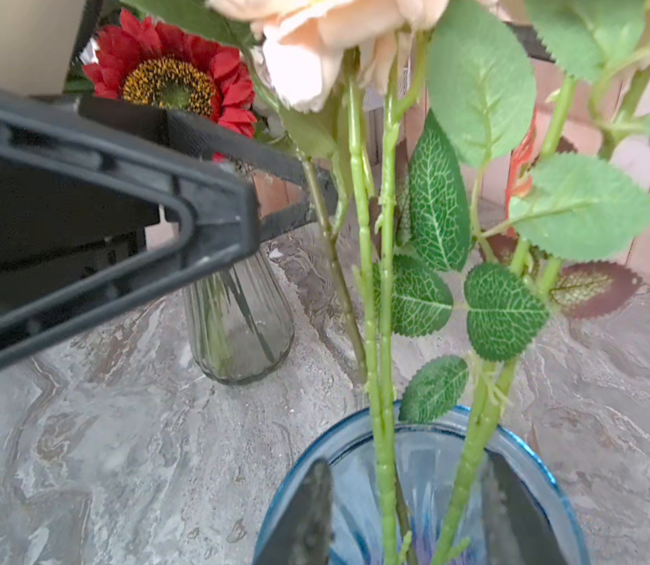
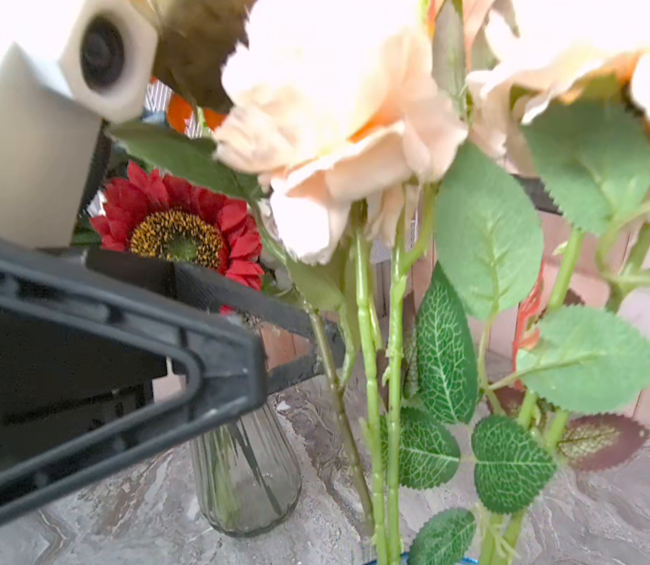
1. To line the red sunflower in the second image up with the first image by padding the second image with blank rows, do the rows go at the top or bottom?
bottom
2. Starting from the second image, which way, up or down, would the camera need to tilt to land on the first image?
down
